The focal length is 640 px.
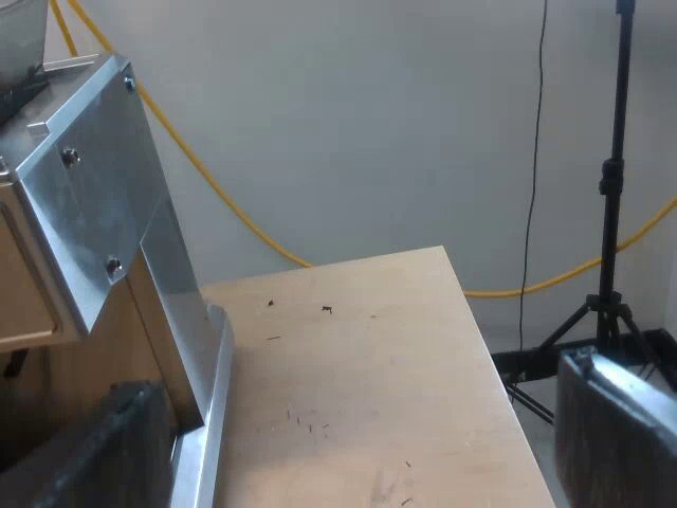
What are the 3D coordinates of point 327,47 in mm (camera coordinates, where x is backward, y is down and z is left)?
(-1143, -385, 37)

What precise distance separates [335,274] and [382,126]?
1.637 ft

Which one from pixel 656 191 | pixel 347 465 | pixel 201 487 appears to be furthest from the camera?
pixel 656 191

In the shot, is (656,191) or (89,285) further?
(656,191)

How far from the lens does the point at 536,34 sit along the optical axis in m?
1.163

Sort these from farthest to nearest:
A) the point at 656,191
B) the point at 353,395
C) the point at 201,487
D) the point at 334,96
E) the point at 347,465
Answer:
the point at 656,191 → the point at 334,96 → the point at 353,395 → the point at 347,465 → the point at 201,487

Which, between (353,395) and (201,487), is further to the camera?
(353,395)

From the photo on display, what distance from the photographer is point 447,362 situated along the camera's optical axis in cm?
65.0

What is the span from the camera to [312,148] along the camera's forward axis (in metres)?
1.240

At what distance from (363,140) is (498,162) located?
27.8cm

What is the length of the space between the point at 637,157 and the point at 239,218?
0.822m

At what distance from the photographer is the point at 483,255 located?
4.620 ft

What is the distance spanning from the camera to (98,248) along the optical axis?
39.4 cm

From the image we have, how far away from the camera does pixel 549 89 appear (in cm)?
121.9

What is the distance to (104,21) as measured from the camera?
1090 millimetres

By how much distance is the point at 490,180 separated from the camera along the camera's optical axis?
1311mm

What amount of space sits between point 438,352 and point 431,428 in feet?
0.344

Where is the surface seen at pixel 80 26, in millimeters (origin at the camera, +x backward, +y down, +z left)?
(-1088, -399, 446)

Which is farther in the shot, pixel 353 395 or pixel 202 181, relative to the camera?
pixel 202 181

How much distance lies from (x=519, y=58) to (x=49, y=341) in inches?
40.93

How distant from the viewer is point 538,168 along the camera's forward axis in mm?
1306

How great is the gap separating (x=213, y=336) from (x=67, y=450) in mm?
554

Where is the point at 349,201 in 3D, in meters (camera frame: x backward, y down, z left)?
(-1.309, -0.130, -0.003)
